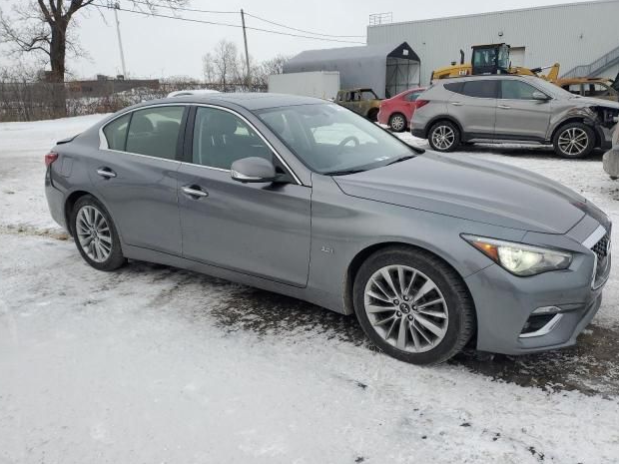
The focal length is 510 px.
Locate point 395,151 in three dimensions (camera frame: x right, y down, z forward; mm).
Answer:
(657, -615, 3893)

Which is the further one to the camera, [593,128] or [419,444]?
[593,128]

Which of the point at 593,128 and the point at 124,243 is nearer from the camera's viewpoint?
the point at 124,243

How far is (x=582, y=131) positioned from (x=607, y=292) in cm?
669

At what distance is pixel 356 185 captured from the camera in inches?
120

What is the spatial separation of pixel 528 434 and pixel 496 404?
24 cm

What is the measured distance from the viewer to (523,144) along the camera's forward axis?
11.3 meters

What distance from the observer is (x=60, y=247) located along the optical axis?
5186 mm

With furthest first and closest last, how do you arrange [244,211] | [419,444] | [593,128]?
[593,128]
[244,211]
[419,444]

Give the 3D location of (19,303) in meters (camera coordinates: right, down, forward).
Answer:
(-2.20, 0.55, 3.86)

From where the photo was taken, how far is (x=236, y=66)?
234 ft

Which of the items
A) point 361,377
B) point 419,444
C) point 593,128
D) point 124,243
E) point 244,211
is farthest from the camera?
point 593,128

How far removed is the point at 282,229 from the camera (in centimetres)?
321

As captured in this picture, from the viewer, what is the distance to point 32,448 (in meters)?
2.32

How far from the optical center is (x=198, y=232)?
3631 millimetres

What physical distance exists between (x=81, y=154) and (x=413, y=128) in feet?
27.1

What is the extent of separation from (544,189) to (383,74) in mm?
34189

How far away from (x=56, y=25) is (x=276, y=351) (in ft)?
115

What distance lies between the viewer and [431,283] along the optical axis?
2740mm

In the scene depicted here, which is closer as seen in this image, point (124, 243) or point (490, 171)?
point (490, 171)

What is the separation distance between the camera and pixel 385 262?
9.40 feet

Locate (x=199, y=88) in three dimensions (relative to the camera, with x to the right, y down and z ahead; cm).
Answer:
(-714, -930, 3302)

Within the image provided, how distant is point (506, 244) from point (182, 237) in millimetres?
2253
